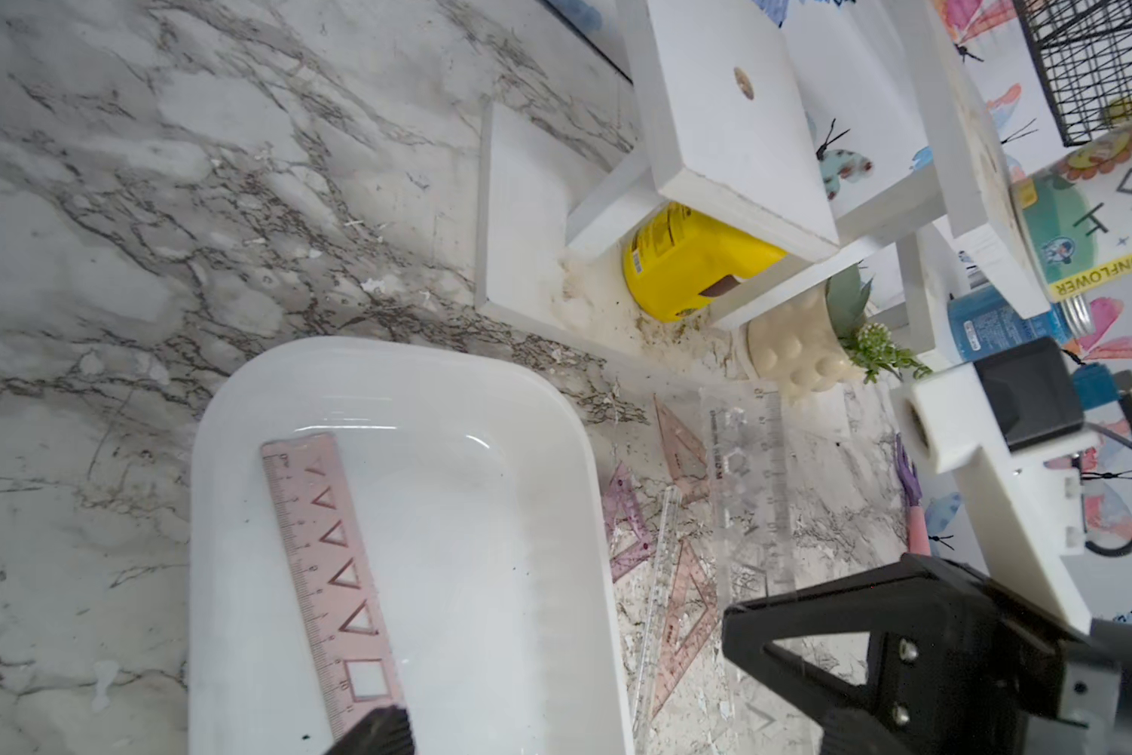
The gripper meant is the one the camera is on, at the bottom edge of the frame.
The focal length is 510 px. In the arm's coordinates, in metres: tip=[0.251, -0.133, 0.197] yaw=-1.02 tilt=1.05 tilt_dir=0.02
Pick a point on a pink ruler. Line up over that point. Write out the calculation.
Pink ruler: at (355, 665)
Spot straight below the gripper: (340, 692)
Gap right in the picture ≈ 0.005 m
Gap up in the picture ≈ 0.010 m
Picture right, in the arm's axes = (cos(yaw), sin(yaw)) = (cos(-1.02), sin(-1.02)) = (0.523, -0.852)
Picture up, in the arm's axes = (-sin(yaw), cos(yaw)) = (0.852, 0.523)
Move = gap right × picture right + gap up × picture up = 0.005 × (0.523, -0.852) + 0.010 × (0.852, 0.523) = (0.011, 0.001) m
Target = tip + move = (0.251, -0.133) + (0.011, 0.001) = (0.262, -0.132) m
Distance to move = √(0.011² + 0.001²) = 0.011 m
Lined up to begin with (within 0.02 m)? 0.011 < 0.02, so yes
